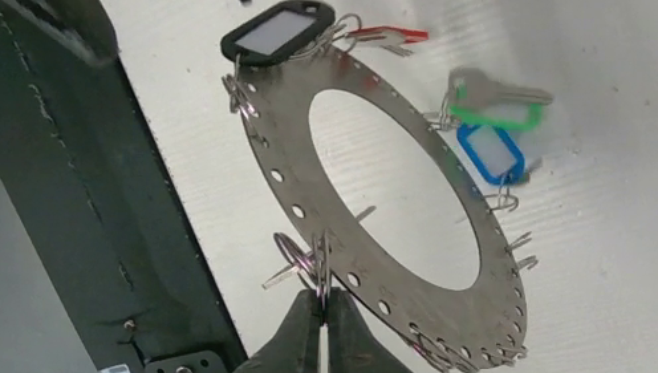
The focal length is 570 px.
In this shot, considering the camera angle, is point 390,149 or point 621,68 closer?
point 621,68

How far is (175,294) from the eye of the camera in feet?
1.298

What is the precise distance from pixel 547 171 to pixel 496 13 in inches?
3.37

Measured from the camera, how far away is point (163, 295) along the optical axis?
1.306 ft

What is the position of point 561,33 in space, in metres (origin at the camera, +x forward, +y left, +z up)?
(0.289, -0.115, 0.075)

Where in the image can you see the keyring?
(277, 142)

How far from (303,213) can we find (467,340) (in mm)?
64

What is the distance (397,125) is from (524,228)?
0.091 m

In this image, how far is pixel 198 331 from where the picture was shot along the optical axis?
0.398 meters

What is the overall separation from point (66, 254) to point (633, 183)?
0.371 metres

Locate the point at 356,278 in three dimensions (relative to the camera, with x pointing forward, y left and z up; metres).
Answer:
(0.144, -0.007, -0.023)

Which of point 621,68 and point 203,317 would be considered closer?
point 621,68

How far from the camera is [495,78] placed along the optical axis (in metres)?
0.303

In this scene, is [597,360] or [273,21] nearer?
[273,21]

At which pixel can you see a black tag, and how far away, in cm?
(277, 31), 19.4 cm

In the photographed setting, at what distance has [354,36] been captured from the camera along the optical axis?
1.041ft

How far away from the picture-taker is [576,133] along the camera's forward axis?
0.297 meters

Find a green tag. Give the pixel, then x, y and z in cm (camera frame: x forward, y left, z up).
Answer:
(498, 117), at (30.7, -8.9, 3.6)

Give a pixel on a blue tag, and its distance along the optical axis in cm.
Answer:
(490,154), 31.2 cm

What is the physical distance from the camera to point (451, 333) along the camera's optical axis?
162 millimetres

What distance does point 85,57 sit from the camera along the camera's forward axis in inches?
4.42
